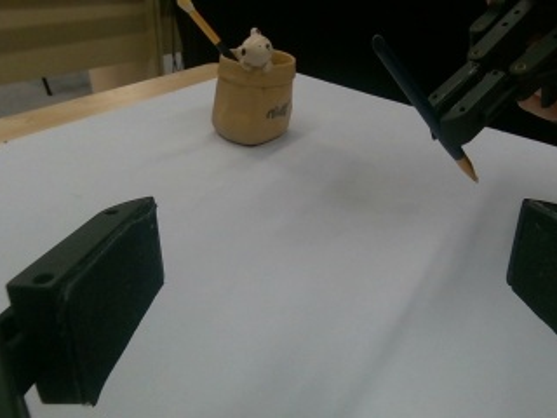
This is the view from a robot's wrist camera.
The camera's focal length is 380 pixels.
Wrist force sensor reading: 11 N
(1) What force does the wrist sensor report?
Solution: The wrist sensor reports a force of 11 N.
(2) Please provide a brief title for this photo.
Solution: Robot Grippers at a White Table
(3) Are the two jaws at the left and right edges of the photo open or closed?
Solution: The two jaws are open, with a wide gap between them.
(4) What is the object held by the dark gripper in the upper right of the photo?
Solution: A slender dark paintbrush
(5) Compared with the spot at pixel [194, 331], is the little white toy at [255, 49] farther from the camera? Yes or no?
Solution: Yes.
